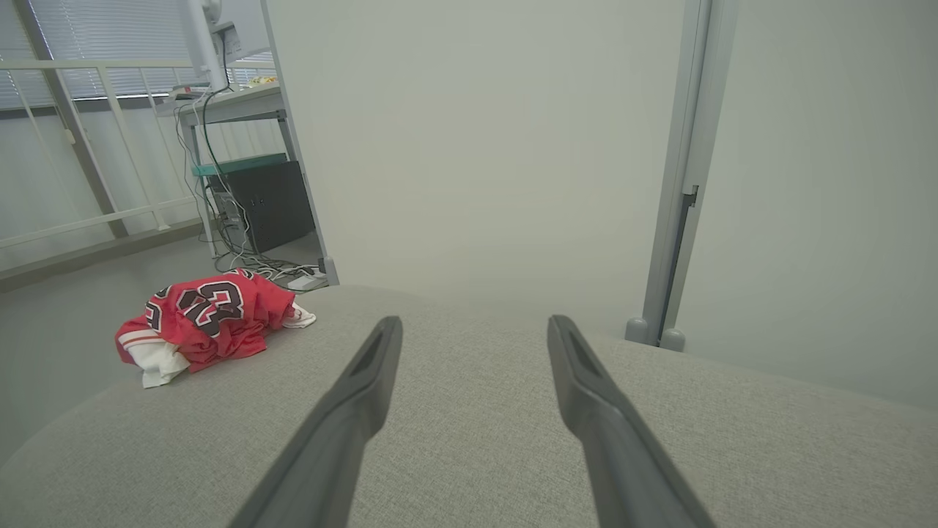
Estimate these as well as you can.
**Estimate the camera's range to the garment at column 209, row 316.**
41.3 centimeters

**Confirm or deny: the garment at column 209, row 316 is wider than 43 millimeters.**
Yes

